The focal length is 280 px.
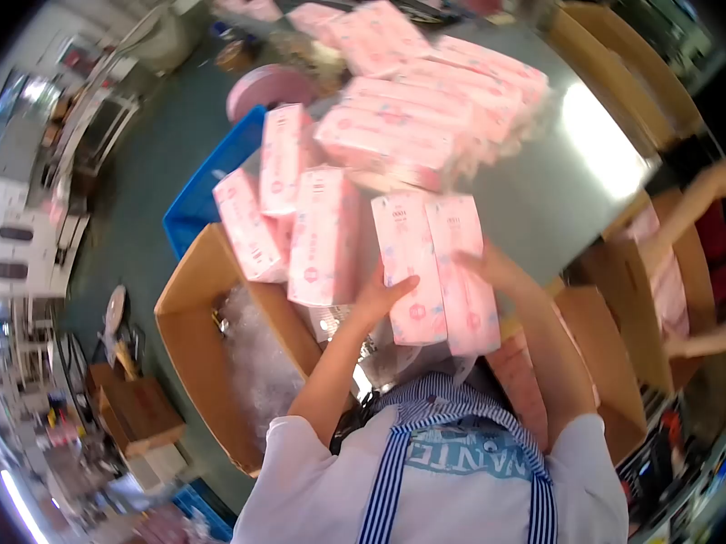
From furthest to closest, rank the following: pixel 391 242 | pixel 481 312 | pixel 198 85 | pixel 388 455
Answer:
pixel 198 85 → pixel 391 242 → pixel 481 312 → pixel 388 455

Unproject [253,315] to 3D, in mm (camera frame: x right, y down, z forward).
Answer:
(-348, 135, 835)

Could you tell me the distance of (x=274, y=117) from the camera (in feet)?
1.740

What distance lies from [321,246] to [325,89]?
0.477m

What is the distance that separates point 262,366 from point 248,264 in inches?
15.61

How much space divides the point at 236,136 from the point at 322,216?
36.93 inches

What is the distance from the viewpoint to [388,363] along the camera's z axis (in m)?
0.567

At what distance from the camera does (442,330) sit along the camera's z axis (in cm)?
42.5

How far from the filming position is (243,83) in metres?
1.114

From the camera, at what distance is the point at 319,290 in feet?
1.566

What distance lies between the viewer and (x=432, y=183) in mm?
505

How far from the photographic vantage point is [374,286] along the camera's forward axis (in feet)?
1.469

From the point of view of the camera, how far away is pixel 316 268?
1.585 ft

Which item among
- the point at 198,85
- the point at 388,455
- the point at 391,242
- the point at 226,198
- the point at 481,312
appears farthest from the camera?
the point at 198,85

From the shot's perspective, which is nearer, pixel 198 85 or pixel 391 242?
pixel 391 242

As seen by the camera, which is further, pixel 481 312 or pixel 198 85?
pixel 198 85

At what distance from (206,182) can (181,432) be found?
6.736ft

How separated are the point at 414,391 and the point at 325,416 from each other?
0.586 ft

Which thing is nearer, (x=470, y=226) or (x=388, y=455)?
(x=388, y=455)

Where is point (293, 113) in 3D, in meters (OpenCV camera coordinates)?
(-0.148, -0.340, 0.516)

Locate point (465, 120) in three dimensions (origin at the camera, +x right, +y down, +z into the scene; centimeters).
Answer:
(18.9, -28.6, 44.3)

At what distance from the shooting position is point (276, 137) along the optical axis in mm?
522

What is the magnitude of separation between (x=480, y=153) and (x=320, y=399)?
570mm
